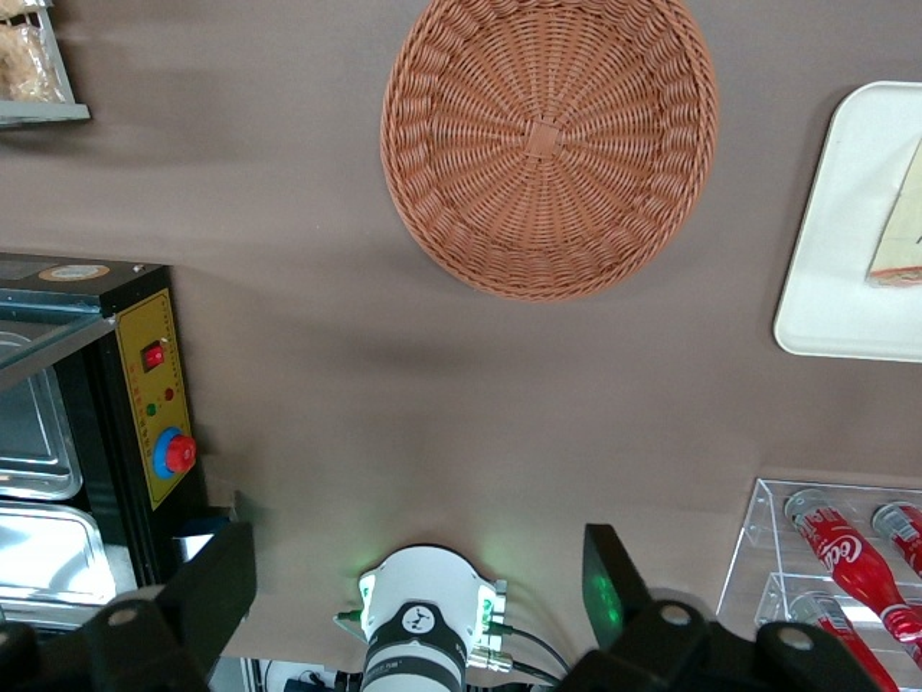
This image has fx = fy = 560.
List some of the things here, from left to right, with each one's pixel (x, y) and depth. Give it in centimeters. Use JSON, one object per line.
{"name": "gray rack", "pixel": [29, 108], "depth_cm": 50.8}
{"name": "silver metal tray", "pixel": [38, 457], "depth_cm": 61.7}
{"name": "silver metal tray", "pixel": [48, 554], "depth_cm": 63.9}
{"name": "round wicker basket", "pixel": [539, 150], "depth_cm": 53.3}
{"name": "clear plastic bin", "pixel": [771, 565], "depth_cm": 72.1}
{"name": "white rectangular tray", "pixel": [827, 307], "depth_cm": 58.3}
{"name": "red soda bottle", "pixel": [853, 564], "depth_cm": 56.6}

